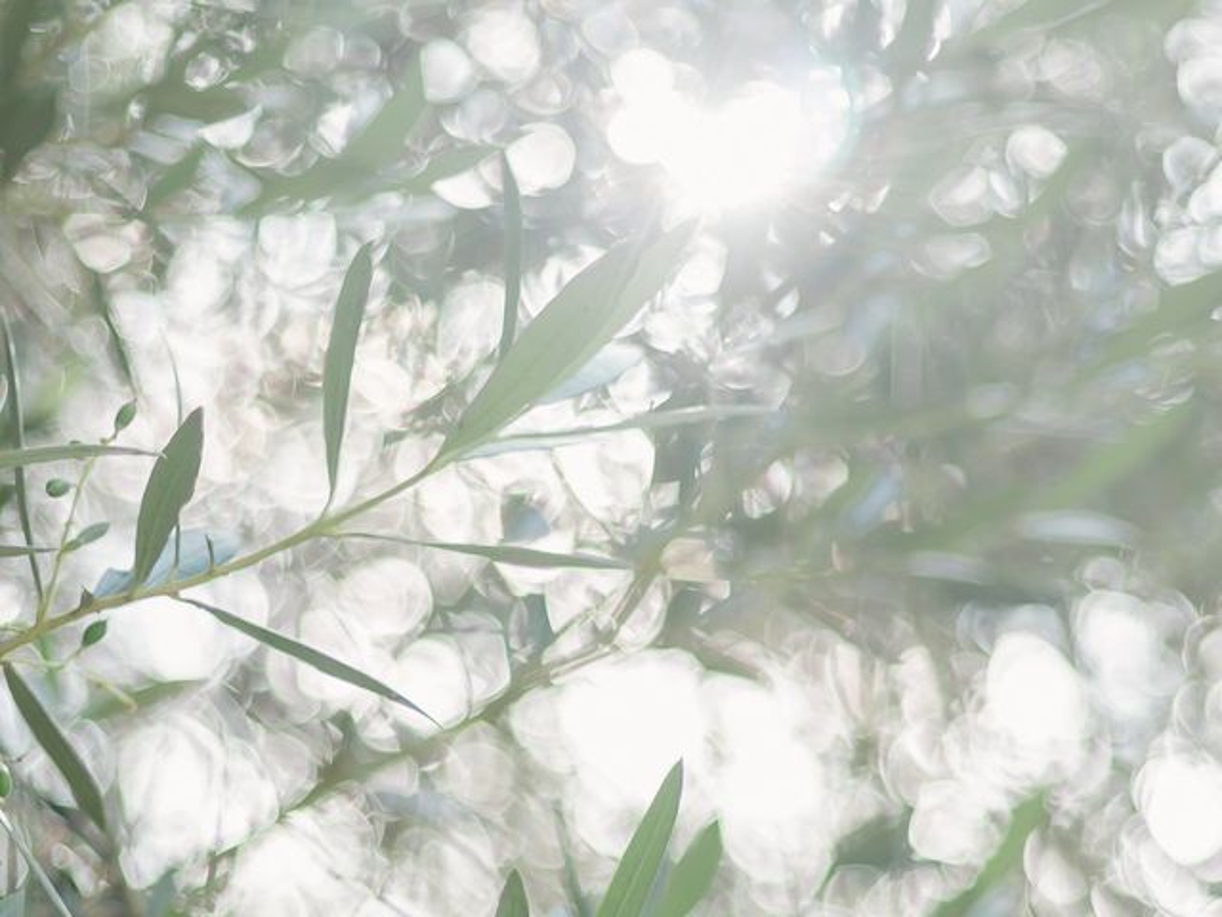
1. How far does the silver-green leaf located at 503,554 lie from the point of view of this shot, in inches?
21.4 inches
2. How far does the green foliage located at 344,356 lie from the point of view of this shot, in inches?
21.4 inches
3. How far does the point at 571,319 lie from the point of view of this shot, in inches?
20.1 inches
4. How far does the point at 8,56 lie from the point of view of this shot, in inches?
28.9 inches
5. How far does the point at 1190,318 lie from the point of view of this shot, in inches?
31.0 inches
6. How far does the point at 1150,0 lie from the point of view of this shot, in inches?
30.6 inches
